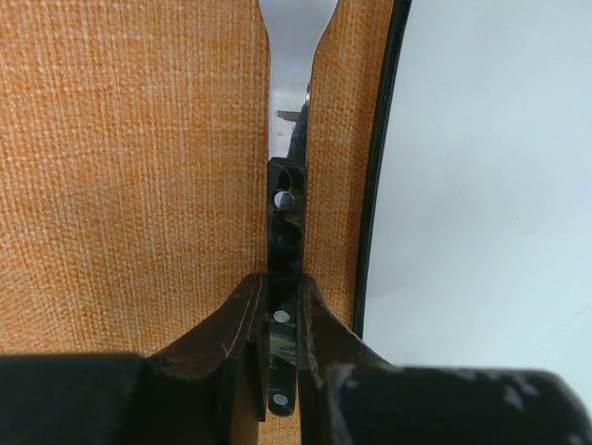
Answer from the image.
Which lies at a shorter distance from the camera: the surface at <445, 352> or the surface at <251, 343>?
surface at <251, 343>
Which lies at a shorter distance from the camera: the surface at <569, 256> or the surface at <342, 142>?
surface at <342, 142>
Which lies at a shorter distance from the camera: the surface at <337, 5> or the surface at <492, 208>?
surface at <337, 5>
If I'm looking through this camera, how far away is the surface at <571, 118>? (in centimeters) Digits only.
13.0
Length of the straight line joining the surface at <492, 208> and the surface at <337, 5>? (in centimeters) Digits only.
8.3
